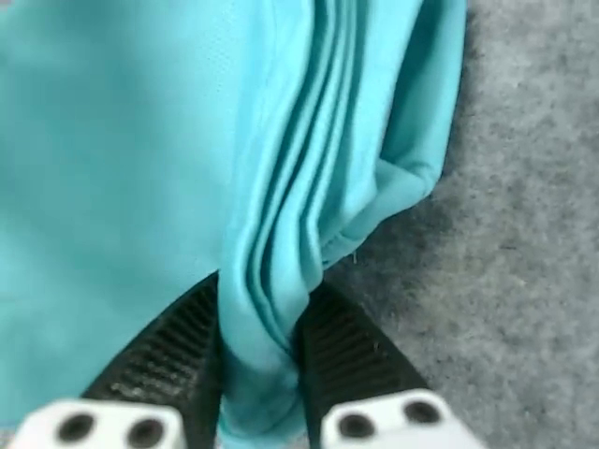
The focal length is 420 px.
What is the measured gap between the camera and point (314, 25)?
0.101 metres

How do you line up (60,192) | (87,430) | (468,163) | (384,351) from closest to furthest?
(87,430) → (384,351) → (468,163) → (60,192)

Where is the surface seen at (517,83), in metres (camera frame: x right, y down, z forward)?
(0.059, -0.036, 0.113)

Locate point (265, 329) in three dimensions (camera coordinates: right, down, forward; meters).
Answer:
(-0.007, 0.027, 0.105)

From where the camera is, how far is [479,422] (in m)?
0.121

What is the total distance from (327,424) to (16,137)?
0.132m

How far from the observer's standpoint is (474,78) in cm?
11.6

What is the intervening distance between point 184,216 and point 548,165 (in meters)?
0.107

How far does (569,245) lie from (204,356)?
0.318 ft

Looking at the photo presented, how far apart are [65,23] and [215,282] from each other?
9.5 cm

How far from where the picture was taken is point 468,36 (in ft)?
0.379

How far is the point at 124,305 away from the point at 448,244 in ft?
0.349

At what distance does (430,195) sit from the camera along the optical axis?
12.1cm

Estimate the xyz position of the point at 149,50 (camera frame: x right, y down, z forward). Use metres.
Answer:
(-0.045, -0.053, 0.133)

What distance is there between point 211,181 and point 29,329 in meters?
0.083

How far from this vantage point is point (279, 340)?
0.350 feet

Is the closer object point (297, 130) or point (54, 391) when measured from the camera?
point (297, 130)

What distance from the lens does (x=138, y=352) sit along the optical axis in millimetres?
92

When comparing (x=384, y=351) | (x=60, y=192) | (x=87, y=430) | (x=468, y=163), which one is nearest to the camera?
(x=87, y=430)

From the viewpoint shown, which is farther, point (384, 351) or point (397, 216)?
point (397, 216)

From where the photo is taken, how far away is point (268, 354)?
0.346 ft

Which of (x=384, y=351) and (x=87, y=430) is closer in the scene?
(x=87, y=430)

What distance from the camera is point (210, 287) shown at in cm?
11.5
